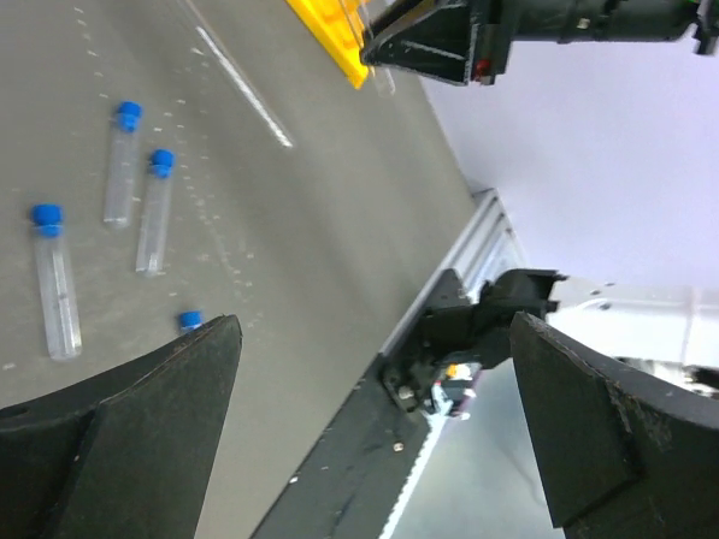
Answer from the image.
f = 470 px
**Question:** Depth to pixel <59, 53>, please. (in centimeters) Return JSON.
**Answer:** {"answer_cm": 28.8}

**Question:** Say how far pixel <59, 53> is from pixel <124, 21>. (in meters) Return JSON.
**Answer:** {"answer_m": 0.057}

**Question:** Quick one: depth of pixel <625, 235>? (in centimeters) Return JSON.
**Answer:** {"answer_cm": 68.9}

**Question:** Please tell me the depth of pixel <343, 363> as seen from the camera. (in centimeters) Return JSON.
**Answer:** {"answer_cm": 43.3}

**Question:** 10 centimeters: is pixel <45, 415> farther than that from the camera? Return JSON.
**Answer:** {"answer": false}

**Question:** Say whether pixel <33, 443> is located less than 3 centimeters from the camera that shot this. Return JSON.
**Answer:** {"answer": false}

